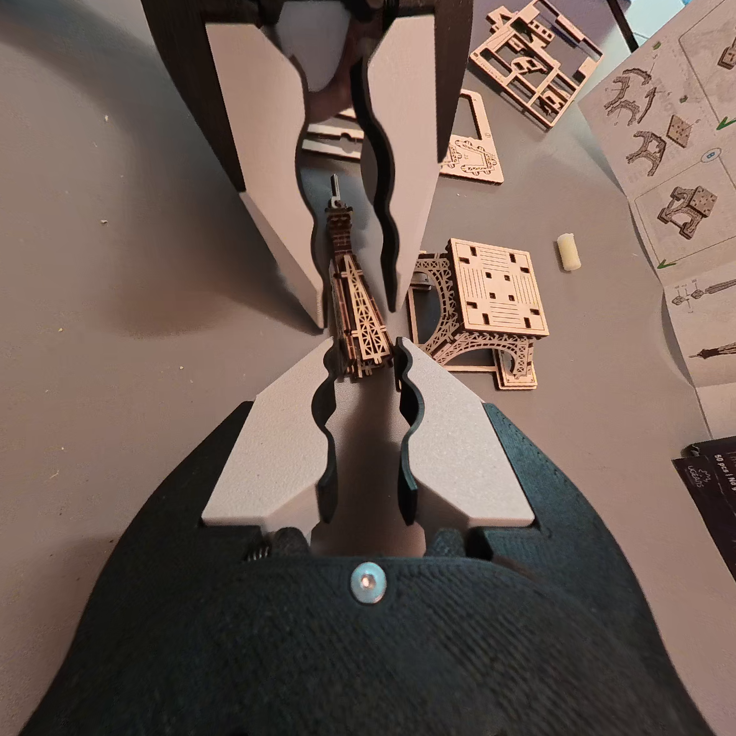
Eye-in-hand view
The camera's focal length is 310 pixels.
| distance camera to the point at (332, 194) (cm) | 18.4 |
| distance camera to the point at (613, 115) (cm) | 24.8 |
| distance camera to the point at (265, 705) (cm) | 3.8 |
